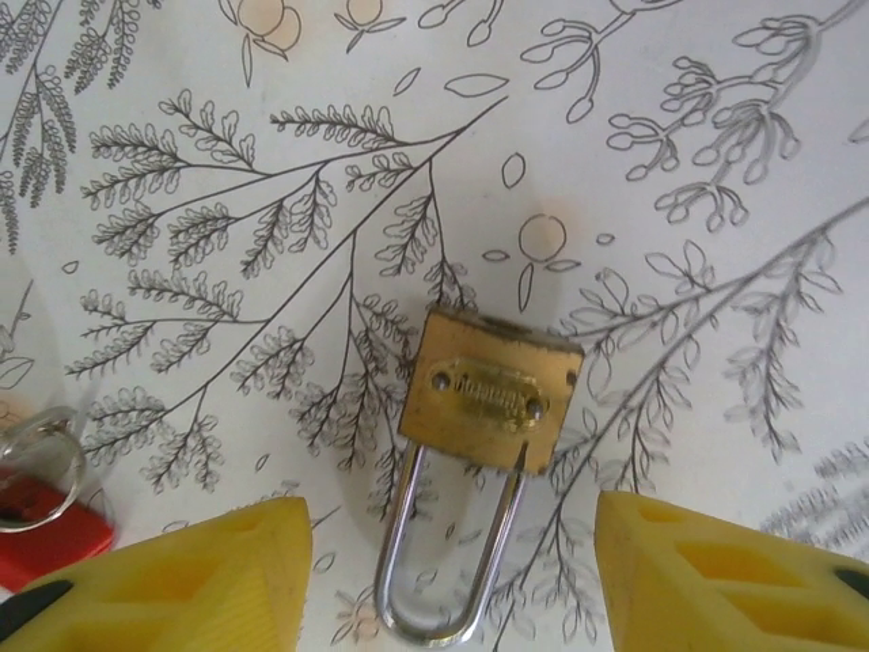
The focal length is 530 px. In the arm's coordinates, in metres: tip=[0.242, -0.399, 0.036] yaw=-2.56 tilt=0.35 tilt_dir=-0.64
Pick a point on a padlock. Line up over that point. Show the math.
Padlock: at (492, 391)
Going straight down, the gripper lands at: (459, 476)
Error right in the picture ≈ 0.008 m
Error up in the picture ≈ 0.023 m
Picture right, in the arm's axes = (cos(yaw), sin(yaw)) = (cos(-2.56), sin(-2.56)) = (-0.836, -0.549)
Picture up, in the arm's axes = (-sin(yaw), cos(yaw)) = (0.549, -0.836)
Move = error right * picture right + error up * picture up = 0.008 * (-0.836, -0.549) + 0.023 * (0.549, -0.836) = (0.006, -0.024) m
Target = tip + move = (0.242, -0.399) + (0.006, -0.024) = (0.248, -0.423) m
Distance to move = sqrt(0.006^2 + (-0.024)^2) = 0.025 m
Lined up before moving (within 0.02 m)? 0.025 >= 0.02, so no
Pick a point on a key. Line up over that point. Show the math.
Key: at (48, 537)
Going straight down, the gripper lands at: (459, 476)
Error right in the picture ≈ -0.089 m
Error up in the picture ≈ -0.012 m
Picture right, in the arm's axes = (cos(yaw), sin(yaw)) = (cos(-2.56), sin(-2.56)) = (-0.836, -0.549)
Picture up, in the arm's axes = (-sin(yaw), cos(yaw)) = (0.549, -0.836)
Move = error right * picture right + error up * picture up = -0.089 * (-0.836, -0.549) + (-0.012) * (0.549, -0.836) = (0.068, 0.059) m
Target = tip + move = (0.242, -0.399) + (0.068, 0.059) = (0.310, -0.340) m
Distance to move = sqrt(0.068^2 + 0.059^2) = 0.090 m
Lined up before moving (within 0.02 m)? 0.090 >= 0.02, so no
